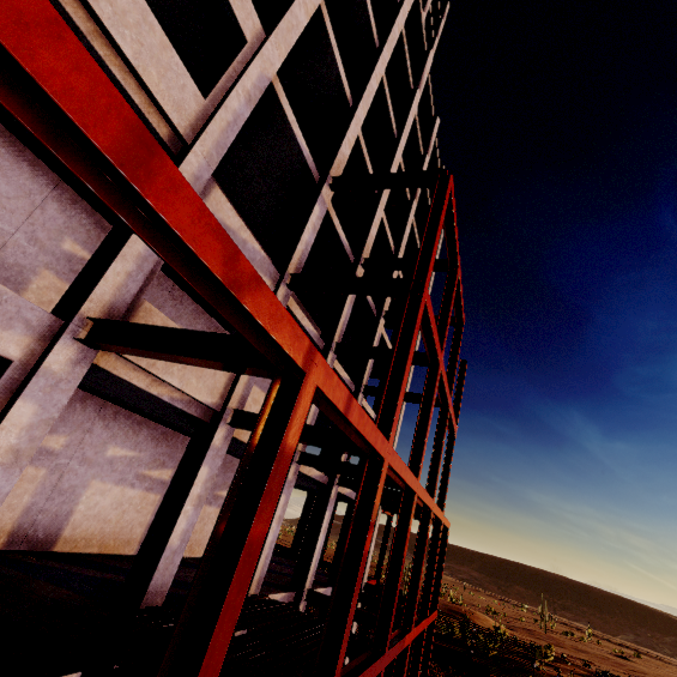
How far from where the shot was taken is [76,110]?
1.85 metres

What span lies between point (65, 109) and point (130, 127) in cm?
33

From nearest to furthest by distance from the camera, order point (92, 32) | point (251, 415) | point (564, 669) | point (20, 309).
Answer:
point (20, 309)
point (92, 32)
point (251, 415)
point (564, 669)

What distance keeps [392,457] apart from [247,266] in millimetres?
5997

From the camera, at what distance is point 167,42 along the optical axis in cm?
677

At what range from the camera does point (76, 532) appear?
34.5 ft

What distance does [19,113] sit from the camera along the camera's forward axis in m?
1.96

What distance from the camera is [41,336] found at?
5.56m

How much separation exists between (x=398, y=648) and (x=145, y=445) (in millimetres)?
9368

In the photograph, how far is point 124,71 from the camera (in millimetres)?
6306

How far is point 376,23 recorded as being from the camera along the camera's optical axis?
18172 millimetres

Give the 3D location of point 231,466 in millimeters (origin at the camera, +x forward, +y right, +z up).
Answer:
(16116, -4343, -5264)

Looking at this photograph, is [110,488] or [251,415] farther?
[110,488]

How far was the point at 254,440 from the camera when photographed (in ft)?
13.4

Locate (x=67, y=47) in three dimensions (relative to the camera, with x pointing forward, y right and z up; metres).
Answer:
(1.79, -1.24, 1.34)

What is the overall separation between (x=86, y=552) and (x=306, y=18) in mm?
15641

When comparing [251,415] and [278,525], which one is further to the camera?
[278,525]

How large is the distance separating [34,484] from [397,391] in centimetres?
886

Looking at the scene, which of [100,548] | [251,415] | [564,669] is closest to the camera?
[251,415]

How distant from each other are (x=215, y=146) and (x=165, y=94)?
1200mm

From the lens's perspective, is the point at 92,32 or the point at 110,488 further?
the point at 110,488

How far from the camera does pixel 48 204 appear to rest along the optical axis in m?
9.04

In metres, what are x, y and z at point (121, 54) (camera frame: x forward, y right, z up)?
(6.17, -3.43, 4.52)
